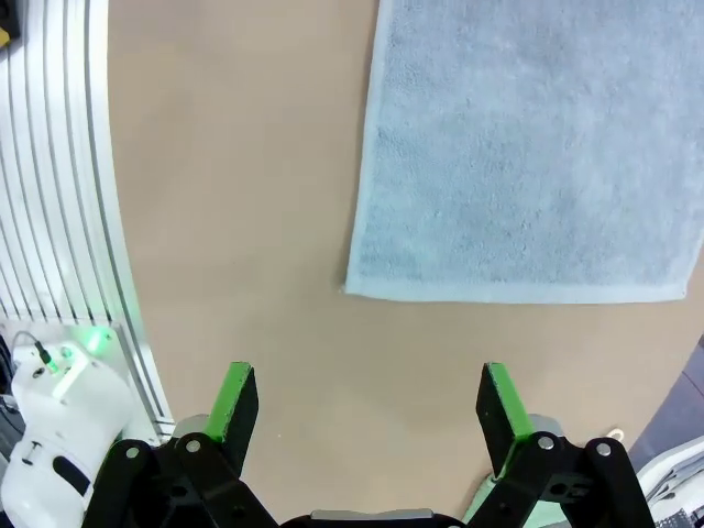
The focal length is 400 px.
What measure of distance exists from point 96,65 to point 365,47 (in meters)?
0.292

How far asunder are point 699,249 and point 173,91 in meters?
0.457

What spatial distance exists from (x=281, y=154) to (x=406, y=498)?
0.416 meters

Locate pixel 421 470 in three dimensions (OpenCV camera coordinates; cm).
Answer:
(7.5, 21.8, 39.8)

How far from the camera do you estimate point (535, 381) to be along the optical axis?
0.340 meters

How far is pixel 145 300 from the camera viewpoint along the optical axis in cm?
27.3

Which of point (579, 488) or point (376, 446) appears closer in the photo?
point (579, 488)

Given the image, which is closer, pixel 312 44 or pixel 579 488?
pixel 579 488

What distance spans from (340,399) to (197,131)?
0.788 feet

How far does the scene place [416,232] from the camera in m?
0.259

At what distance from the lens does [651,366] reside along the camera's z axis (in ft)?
1.170

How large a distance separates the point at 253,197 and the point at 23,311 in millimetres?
459

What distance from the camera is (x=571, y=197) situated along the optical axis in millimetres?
252

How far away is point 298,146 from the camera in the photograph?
0.227 m

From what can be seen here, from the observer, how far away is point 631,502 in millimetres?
64

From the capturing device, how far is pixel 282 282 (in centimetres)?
27.1

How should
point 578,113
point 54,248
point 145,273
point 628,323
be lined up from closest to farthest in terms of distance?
point 578,113
point 145,273
point 628,323
point 54,248

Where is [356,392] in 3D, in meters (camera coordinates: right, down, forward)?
(0.003, 0.102, 0.328)

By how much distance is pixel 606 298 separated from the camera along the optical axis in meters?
0.299

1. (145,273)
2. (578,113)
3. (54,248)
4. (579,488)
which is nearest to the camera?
(579,488)

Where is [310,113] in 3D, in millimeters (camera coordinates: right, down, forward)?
(-25, -92, 218)

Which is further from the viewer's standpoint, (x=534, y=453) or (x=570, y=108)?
(x=570, y=108)

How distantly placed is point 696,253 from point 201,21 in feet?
1.474
